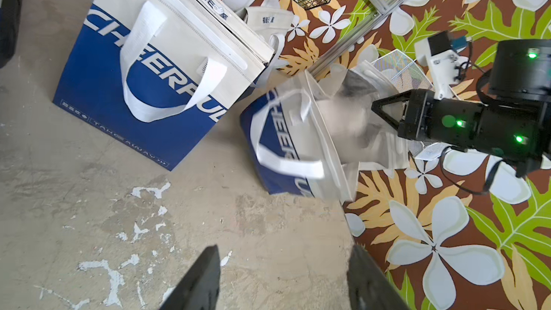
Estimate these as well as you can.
How much should the claw move across and up or down to aim at the bag near [156, 21]?
Answer:
left: 14.7 cm, up: 5.2 cm
I need the approach-axis distance from the fingertips to the bag near [156, 21].
Answer:
23.8 cm
